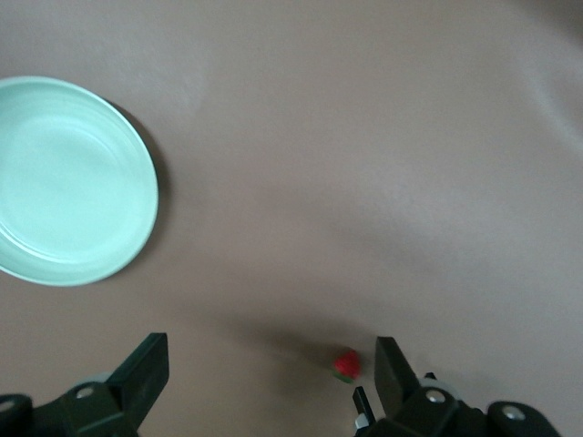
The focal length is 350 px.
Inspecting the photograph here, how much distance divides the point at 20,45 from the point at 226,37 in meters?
0.191

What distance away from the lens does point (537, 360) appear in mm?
462

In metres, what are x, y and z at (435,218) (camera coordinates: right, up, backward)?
(0.162, 0.004, -0.404)

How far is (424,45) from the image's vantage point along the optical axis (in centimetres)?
36.1

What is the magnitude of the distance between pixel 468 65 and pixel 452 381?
0.385 m

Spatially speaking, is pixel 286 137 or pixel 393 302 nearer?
pixel 286 137

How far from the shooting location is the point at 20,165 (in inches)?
13.66

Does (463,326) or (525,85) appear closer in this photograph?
(525,85)

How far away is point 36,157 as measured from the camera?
0.347 m

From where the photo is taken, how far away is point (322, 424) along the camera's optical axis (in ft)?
1.482

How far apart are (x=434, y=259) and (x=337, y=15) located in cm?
28.5

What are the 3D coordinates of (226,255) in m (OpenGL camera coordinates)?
(-0.075, -0.036, -0.391)

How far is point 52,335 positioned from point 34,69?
28.0 cm

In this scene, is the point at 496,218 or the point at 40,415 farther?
the point at 496,218

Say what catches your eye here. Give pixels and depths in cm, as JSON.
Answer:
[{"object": "mint-green plate", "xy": [68, 182], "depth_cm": 35.5}]

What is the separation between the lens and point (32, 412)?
100 millimetres

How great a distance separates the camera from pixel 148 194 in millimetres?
354

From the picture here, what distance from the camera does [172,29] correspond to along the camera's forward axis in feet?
1.108
